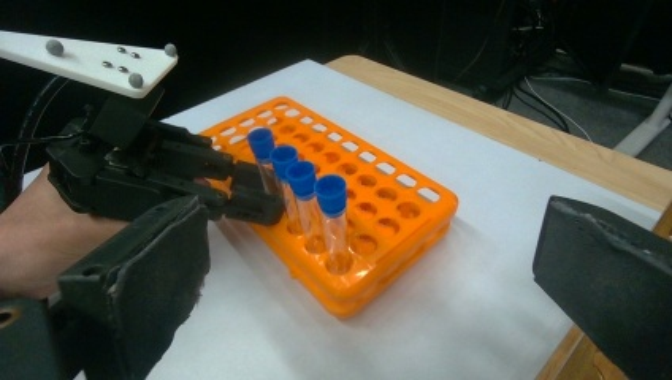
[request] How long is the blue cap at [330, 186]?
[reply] Roughly 0.021 metres.
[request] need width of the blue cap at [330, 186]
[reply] Roughly 0.014 metres.
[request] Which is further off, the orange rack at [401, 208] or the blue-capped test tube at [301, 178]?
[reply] The orange rack.
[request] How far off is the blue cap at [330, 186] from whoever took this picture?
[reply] Roughly 0.174 metres.
